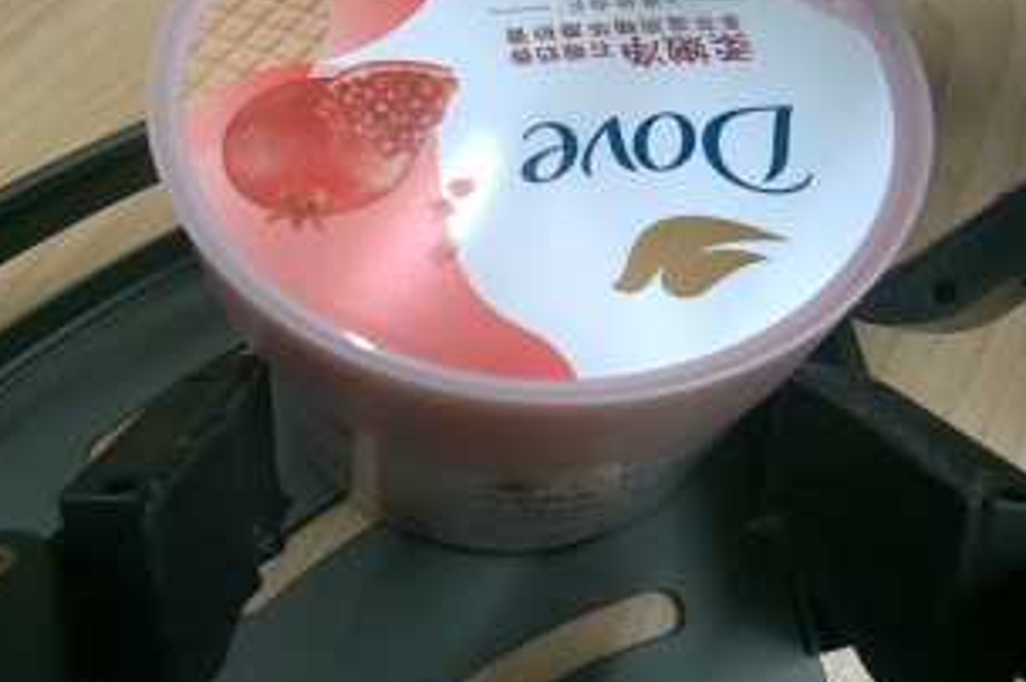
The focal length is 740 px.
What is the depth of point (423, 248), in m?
0.08
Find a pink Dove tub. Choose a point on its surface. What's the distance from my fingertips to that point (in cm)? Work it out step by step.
Where the fingertips would meet: at (518, 430), depth ≈ 11.4 cm
Pink Dove tub: at (548, 197), depth ≈ 8.3 cm
Forward = object depth − fingertip depth = 8.3 − 11.4 = -3.1 cm
Right of the fingertips ≈ 0.1 cm
Down from the fingertips ≈ -2.8 cm
Distance = √(forward² + right² + down²) = √((-3.1)² + 0.1² + (-2.8)²) = 4.2 cm
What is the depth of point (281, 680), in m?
0.12
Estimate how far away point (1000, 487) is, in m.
0.07
